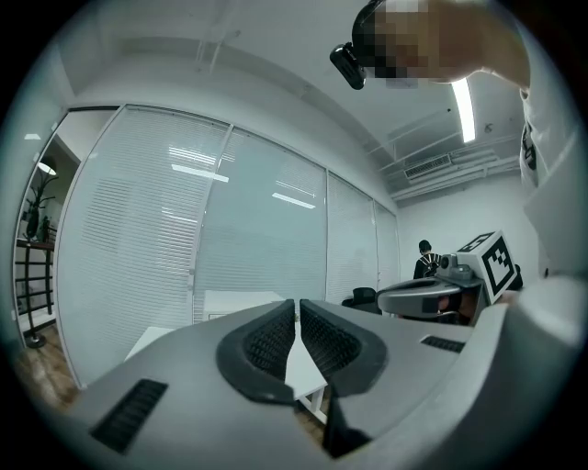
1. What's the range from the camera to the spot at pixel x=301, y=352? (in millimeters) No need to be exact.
605 mm from the camera.
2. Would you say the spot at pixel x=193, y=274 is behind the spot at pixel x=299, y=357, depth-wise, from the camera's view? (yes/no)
yes
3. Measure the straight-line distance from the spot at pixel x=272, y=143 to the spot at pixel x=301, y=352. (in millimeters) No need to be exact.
1598 mm or so.
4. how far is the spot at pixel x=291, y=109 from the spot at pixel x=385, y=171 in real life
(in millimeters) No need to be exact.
Approximately 2365 mm.
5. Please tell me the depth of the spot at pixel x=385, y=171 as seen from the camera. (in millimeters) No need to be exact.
Around 2570 mm.
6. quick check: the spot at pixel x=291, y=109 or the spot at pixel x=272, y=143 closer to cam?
Pretty sure it's the spot at pixel x=272, y=143.
